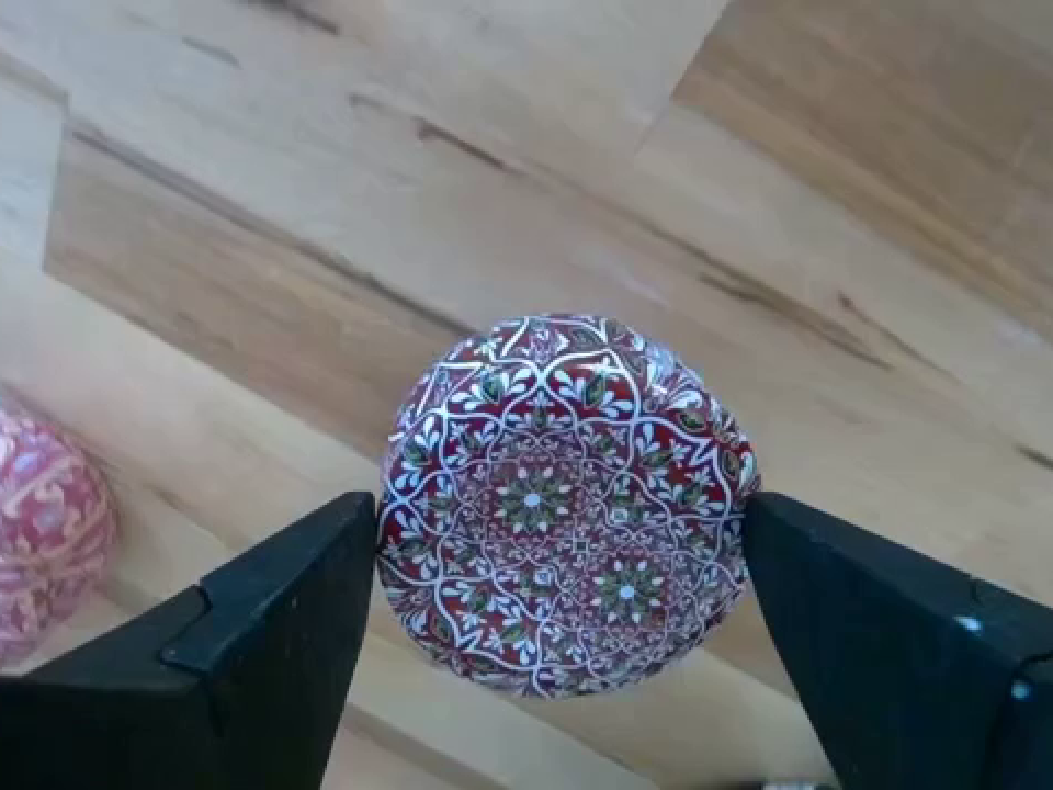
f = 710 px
Q1. I need the width of the pink patterned candle stick holder.
a) 0.054 m
b) 0.191 m
c) 0.082 m
d) 0.125 m
A1. a

Q2. distance from camera to the pink patterned candle stick holder?
a) 0.104 m
b) 0.064 m
A2. a

